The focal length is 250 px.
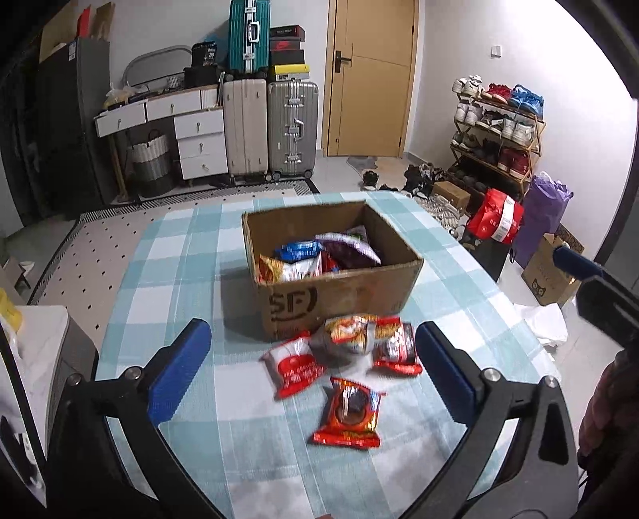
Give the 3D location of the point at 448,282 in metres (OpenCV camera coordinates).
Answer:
(0.245, 0.057, 0.395)

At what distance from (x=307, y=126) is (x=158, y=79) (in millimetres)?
1266

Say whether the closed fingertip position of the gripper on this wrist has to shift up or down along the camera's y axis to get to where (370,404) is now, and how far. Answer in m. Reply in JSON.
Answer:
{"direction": "down", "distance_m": 0.123}

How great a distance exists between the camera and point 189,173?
5.091 ft

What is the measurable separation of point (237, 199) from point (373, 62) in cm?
176.9

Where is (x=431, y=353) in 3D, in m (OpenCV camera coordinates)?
(0.050, 0.044, 0.089)

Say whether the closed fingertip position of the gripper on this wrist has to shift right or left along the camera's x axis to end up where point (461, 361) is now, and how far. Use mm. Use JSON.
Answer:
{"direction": "right", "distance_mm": 55}

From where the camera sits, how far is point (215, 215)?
528mm

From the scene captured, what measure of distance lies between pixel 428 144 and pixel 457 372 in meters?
2.536

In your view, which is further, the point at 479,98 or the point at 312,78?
the point at 312,78

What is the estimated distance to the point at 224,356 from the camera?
0.276 meters

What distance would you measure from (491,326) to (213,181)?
182.1cm

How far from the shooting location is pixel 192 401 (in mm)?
221

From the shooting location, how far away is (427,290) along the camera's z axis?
37.7 cm

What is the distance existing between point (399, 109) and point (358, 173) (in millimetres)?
965

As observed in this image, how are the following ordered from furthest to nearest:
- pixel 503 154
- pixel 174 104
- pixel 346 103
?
1. pixel 346 103
2. pixel 174 104
3. pixel 503 154

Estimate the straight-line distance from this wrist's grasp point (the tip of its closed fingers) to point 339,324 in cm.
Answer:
11.9

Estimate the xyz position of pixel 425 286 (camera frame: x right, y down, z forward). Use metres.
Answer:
(0.192, 0.061, 0.387)

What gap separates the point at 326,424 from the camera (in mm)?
204

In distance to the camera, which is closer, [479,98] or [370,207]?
[370,207]

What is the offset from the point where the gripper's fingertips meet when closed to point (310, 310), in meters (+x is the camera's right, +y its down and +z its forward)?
(-0.003, 0.032, 0.140)

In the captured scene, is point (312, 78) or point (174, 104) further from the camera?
point (312, 78)

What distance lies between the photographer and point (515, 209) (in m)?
0.796

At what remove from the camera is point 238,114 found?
1390mm

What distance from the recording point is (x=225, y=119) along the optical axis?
139.1 centimetres

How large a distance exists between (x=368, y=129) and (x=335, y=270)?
7.524ft

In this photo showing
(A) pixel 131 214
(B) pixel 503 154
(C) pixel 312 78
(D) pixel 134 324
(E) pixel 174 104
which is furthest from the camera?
(C) pixel 312 78
